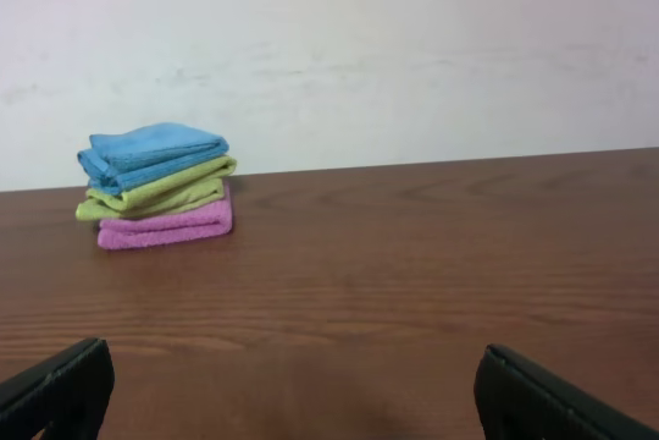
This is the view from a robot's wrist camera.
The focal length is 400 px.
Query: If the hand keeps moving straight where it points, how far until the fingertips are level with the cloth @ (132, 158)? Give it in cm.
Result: 34.4 cm
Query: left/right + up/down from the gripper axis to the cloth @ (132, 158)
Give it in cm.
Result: left by 17.3 cm, then down by 5.6 cm
